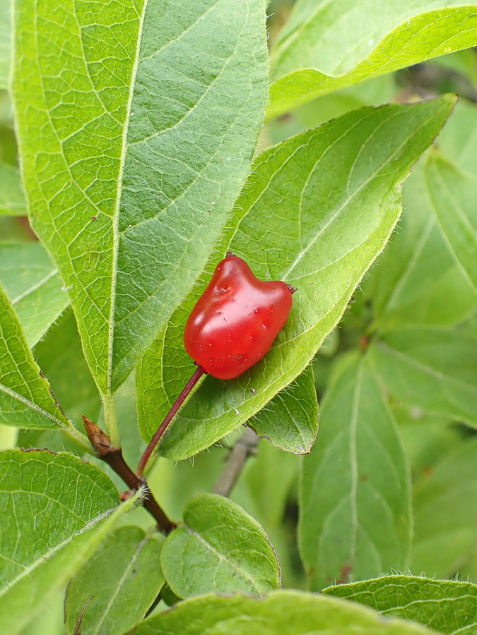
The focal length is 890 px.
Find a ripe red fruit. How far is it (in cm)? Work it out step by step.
Location: (236, 319)
Endpoints: (205, 370), (260, 280)
Span in the image = √((260 − 205)² + (370 − 280)²) = 105 px
Actual span ≈ 1.1 cm
Distance from the camera = focal length × actual span / span in the image = 890 × 1.1 / 105 = 9.3 cm
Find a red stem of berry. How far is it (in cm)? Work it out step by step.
Location: (168, 419)
Endpoints: (136, 473), (201, 367)
Span in the image = √((201 − 136)² + (473 − 367)²) = 124 px
Actual span ≈ 1.3 cm
Distance from the camera = focal length × actual span / span in the image = 890 × 1.3 / 124 = 9.3 cm
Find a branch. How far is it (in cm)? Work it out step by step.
Location: (126, 473)
Endpoints: (82, 415), (171, 530)
Span in the image = √((171 − 82)² + (530 − 415)²) = 145 px
Actual span ≈ 1.6 cm
Distance from the camera = focal length × actual span / span in the image = 890 × 1.6 / 145 = 9.8 cm
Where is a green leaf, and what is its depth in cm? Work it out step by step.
Location: (298, 247)
Endpoints: (162, 453), (400, 106)
Span in the image = √((400 − 162)² + (453 − 106)²) = 421 px
Actual span ≈ 4.7 cm
Distance from the camera = focal length × actual span / span in the image = 890 × 4.7 / 421 = 9.9 cm
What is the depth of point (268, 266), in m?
0.098
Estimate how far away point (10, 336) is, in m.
0.088
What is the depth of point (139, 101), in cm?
8.9
